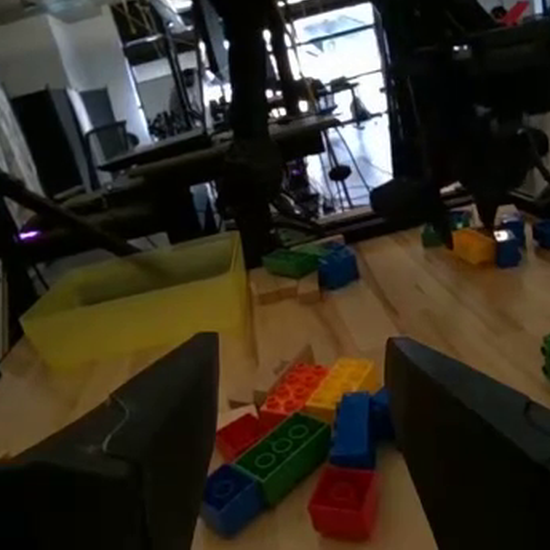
Query: Operator check: the yellow block seen at (352,376) left or right of TCP?
Result: Right.
Query: The green brick seen at (288,454) closer than 10cm to the fingertips?
Result: No.
Query: In the picture from the camera on the wrist, what's the up/down difference between the yellow block seen at (352,376) and the gripper's direction line?
Result: 16.6cm down.
